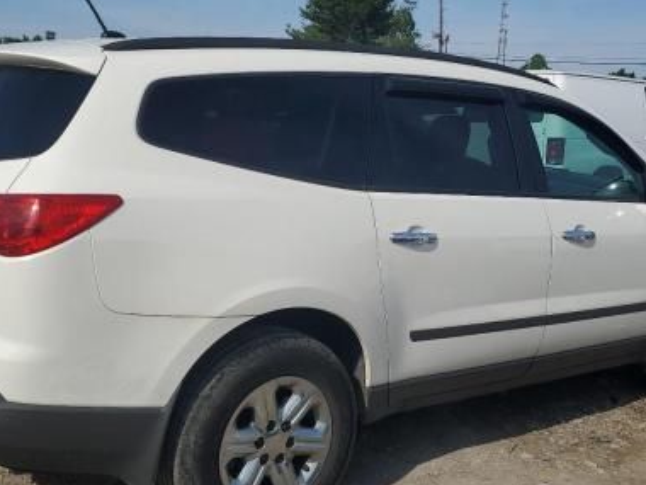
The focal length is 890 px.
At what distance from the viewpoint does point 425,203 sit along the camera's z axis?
3.64 metres

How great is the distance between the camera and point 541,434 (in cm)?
458

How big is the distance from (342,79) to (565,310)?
159 centimetres

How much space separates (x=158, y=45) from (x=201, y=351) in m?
1.14

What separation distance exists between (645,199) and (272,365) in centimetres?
249

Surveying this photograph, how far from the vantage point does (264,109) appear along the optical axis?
3.33 metres

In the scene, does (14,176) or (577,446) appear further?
(577,446)

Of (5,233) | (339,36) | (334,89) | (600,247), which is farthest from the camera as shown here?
(339,36)

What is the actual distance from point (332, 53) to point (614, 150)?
1823 mm

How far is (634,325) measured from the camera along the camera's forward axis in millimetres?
4648

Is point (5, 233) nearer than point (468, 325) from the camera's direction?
Yes

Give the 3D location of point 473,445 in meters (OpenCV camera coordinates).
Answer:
(0.75, 1.00, 4.37)

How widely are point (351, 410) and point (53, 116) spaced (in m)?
1.55

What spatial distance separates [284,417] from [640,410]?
266 centimetres

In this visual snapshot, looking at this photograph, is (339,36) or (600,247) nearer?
(600,247)

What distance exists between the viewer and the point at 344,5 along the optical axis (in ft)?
238

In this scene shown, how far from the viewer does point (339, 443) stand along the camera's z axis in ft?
11.2

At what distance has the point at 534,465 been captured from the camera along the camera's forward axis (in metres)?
4.18

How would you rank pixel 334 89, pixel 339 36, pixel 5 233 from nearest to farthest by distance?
pixel 5 233 → pixel 334 89 → pixel 339 36

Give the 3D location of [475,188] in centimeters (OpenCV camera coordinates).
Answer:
(66, -24, 389)

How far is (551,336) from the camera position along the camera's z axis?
4.20m

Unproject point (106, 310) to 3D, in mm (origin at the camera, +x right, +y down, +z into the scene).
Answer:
(-687, 216, 2806)

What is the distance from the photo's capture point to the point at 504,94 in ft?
13.7
